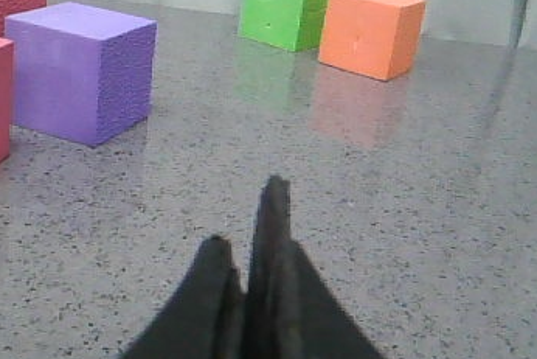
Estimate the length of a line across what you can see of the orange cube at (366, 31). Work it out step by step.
Real size ≈ 7.9 cm
Edge pixels: (325, 23), (418, 42)
Size in pixels = √((418 − 325)² + (42 − 23)²) = 95 px
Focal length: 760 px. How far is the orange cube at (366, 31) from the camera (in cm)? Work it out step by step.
Distance from the camera = focal length × real size ÷ size in pixels = 760 × 7.9 ÷ 95 = 63.2 cm
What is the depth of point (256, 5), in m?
0.663
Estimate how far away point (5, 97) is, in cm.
37.0
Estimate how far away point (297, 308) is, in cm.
9.3
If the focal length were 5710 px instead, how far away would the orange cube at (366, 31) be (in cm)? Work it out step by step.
Distance from the camera = focal length × real size ÷ size in pixels = 5710 × 7.9 ÷ 95 = 474.8 cm
